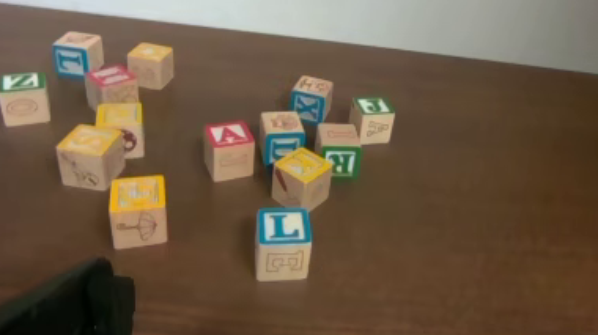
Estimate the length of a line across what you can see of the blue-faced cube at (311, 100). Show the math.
Actual size: about 3.4 cm
Edges: (292, 95), (330, 105)
Apparent size = sqrt((330 - 292)^2 + (105 - 95)^2) = 39 px
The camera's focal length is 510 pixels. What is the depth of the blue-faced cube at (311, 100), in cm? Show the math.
Depth = focal length * actual size / apparent size = 510 * 3.4 / 39 = 44.5 cm
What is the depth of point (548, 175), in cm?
44.9
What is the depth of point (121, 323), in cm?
9.1
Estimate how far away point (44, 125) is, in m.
0.400
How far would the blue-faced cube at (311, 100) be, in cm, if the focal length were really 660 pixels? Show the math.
Depth = focal length * actual size / apparent size = 660 * 3.4 / 39 = 57.5 cm
